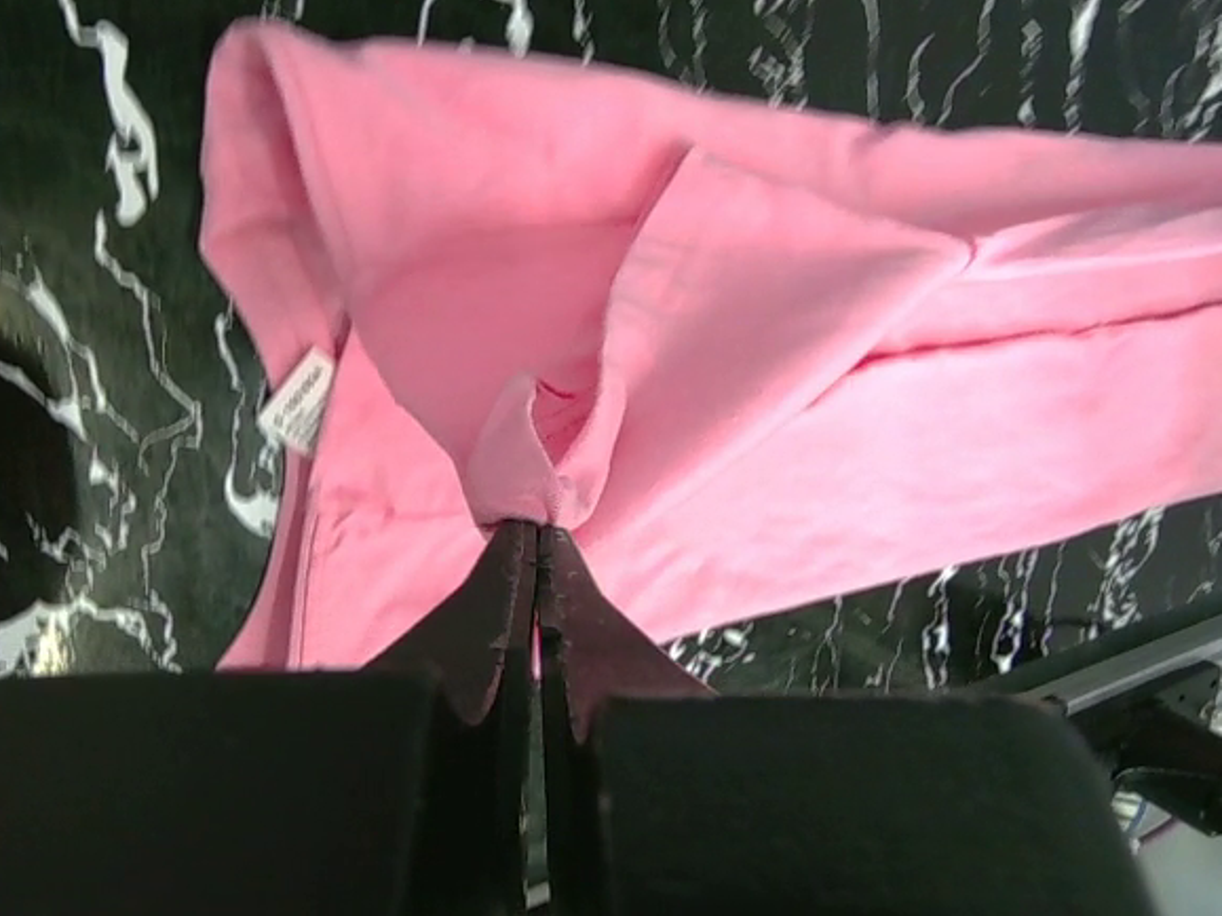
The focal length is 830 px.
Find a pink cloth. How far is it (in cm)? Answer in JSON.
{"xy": [592, 330], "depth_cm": 27.0}
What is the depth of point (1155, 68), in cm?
42.6
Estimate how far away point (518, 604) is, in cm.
9.9
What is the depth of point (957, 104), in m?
0.37
